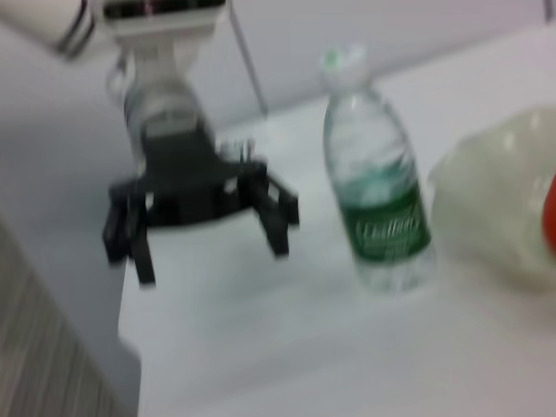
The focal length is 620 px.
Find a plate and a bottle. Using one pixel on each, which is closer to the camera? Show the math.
Plate: pixel (499, 204), depth ≈ 48.8 cm
Bottle: pixel (375, 194), depth ≈ 41.4 cm
Depths: 41.4 < 48.8
Closer: bottle
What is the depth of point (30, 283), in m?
2.086
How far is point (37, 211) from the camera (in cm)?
91.6
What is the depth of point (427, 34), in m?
0.862
